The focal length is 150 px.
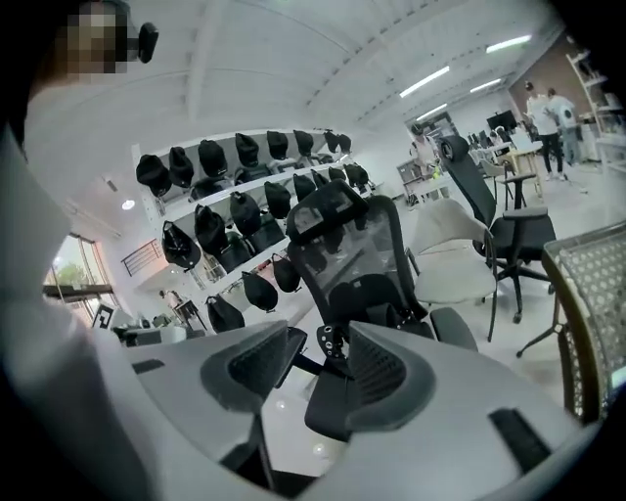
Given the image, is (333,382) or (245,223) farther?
(245,223)

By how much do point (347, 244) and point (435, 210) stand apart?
728mm

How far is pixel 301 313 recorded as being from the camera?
100.3 cm

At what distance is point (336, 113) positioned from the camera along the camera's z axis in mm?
2569

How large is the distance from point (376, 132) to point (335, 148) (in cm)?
431.0

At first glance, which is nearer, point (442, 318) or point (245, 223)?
point (442, 318)

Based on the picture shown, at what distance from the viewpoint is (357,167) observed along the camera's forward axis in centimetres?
151.6

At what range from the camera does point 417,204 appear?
381.8 cm

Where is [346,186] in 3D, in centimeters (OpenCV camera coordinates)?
(11.2, -23.2, 50.3)

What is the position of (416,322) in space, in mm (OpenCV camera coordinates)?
(440, 314, 538)

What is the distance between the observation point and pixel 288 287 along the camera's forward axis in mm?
848

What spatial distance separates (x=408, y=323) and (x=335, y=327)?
12.71 inches

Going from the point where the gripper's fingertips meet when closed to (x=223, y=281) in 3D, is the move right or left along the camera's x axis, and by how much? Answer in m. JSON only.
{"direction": "left", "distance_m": 0.468}

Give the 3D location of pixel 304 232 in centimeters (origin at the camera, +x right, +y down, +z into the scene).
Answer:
(-4.8, -8.1, 64.7)

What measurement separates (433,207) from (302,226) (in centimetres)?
88.0

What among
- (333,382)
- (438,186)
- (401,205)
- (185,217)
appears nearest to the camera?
(333,382)

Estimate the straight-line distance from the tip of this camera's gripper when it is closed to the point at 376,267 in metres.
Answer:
0.532

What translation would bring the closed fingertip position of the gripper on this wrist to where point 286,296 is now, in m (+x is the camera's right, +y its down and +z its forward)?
(-0.189, 0.248, 0.842)

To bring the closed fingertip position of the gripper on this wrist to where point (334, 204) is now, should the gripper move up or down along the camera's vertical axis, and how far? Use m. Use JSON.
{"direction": "up", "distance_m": 0.237}

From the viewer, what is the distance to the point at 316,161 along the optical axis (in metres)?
1.415

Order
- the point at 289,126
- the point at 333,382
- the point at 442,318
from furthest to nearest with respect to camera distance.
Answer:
the point at 289,126
the point at 333,382
the point at 442,318

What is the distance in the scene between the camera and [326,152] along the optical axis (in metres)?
1.674

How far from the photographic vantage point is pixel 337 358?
0.505 meters

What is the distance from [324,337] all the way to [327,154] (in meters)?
1.905

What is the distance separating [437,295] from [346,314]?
19.67 inches

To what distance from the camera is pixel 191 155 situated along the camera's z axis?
676 mm

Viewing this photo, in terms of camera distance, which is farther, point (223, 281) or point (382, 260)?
point (223, 281)
